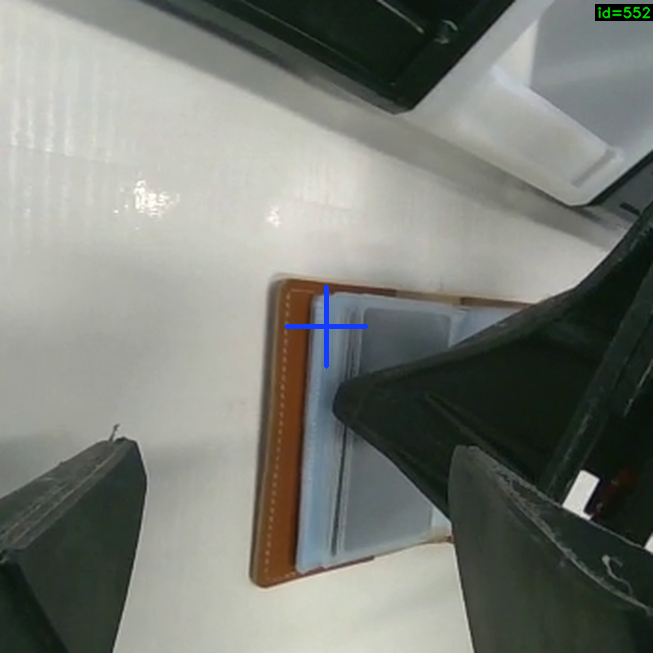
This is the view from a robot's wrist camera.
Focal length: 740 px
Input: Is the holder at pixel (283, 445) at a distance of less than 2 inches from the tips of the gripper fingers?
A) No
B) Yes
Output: A)
